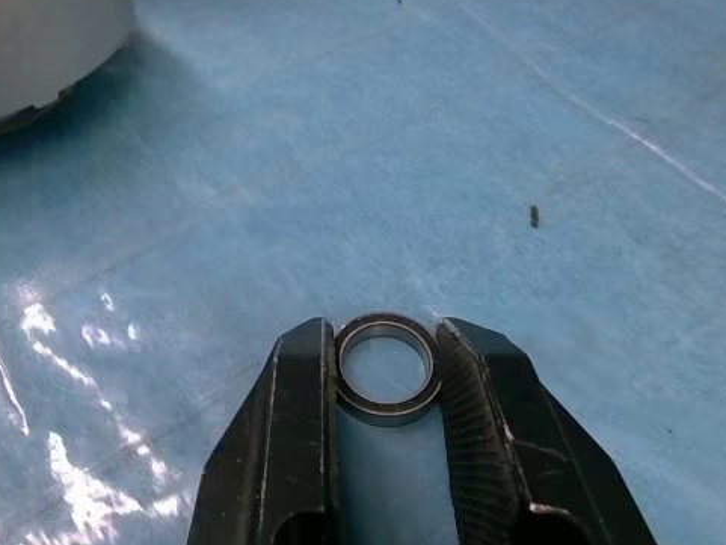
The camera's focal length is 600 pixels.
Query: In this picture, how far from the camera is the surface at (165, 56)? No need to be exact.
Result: Maybe 0.17 m.
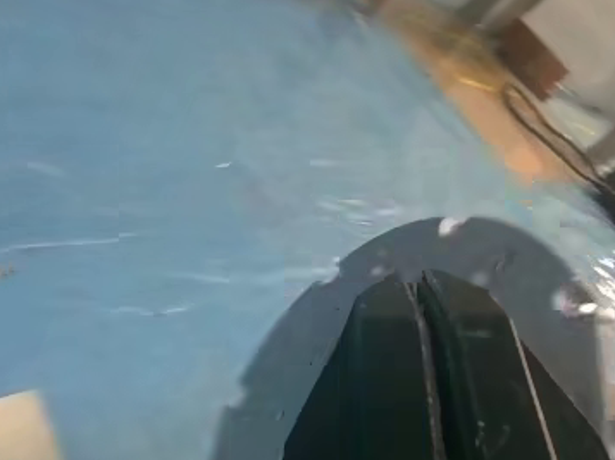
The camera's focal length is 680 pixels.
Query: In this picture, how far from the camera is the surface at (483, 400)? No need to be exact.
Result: Maybe 0.07 m.
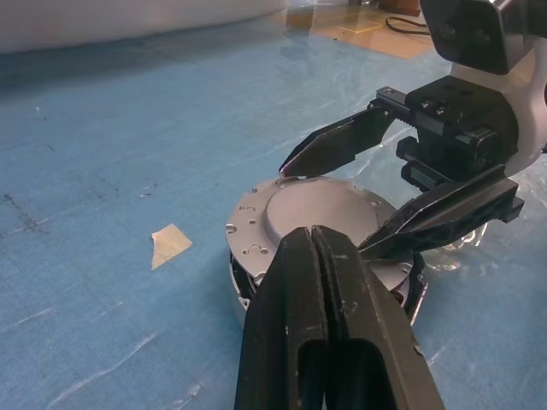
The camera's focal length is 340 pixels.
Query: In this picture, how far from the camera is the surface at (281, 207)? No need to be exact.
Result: Maybe 0.17 m.
